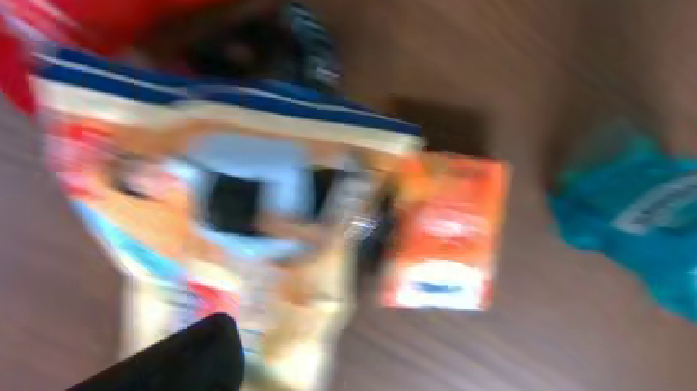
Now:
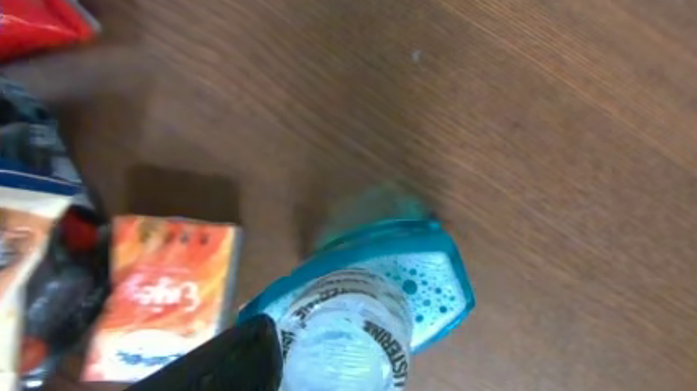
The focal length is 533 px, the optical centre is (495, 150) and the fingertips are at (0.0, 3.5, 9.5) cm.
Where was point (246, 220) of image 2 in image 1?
[494, 153]
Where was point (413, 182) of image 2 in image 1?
[642, 119]
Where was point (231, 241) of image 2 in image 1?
[501, 176]
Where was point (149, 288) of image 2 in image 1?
[437, 221]
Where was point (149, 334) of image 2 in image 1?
[439, 265]
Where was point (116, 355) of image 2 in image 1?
[410, 284]
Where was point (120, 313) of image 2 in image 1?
[412, 245]
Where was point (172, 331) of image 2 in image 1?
[460, 261]
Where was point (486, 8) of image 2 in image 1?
out of view
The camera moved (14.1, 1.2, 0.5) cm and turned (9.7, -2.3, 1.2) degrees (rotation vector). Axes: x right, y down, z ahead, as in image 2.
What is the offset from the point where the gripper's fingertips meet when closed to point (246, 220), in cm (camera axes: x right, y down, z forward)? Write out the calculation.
Match in image 1: (494, 153)
Lens distortion: small
Without the rotation = (494, 153) rotated by (-9.7, 2.3, -1.2) degrees = (517, 244)
Shift in x = 517 - 246 = 271 px
Pixels from centre = 517 - 495 = 22 px
Depth = (focal length × move right - pixels from centre × move ahead) / shift = (533 × 14.1 - 22 × 0.5) / 271 = (7515.3 - 11) / 271 = 7504.3 / 271 = 27.7 cm
Right of the camera ≈ -13.1 cm
Down from the camera ≈ 3.7 cm
From the fingertips = (right, down, depth) - fingertips = (-13.1, 3.7, 27.7) - (0.0, 3.5, 9.5) = (-13.1, 0.2, 18.2) cm
Between the fingers? no
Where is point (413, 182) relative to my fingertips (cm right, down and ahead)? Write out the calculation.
Match in image 1: (642, 119)
Lens distortion: small
Without the rotation = (642, 119) rotated by (-9.7, 2.3, -1.2) degrees = (666, 206)
Shift in x = 666 - 413 = 253 px
Pixels from centre = 666 - 495 = 171 px
Depth = (focal length × move right - pixels from centre × move ahead) / shift = (533 × 14.1 - 171 × 0.5) / 253 = (7515.3 - 85.5) / 253 = 7429.8 / 253 = 29.4 cm
Right of the camera = (x - centre x) × depth / focal length = (413 - 495) × 29.4 / 533 = -4.5 cm
Down from the camera = (y - centre y) × depth / focal length = (182 - 150) × 29.4 / 533 = 1.8 cm
From the fingertips = (right, down, depth) - fingertips = (-4.5, 1.8, 29.4) - (0.0, 3.5, 9.5) = (-4.5, -1.7, 19.9) cm
Between the fingers? no
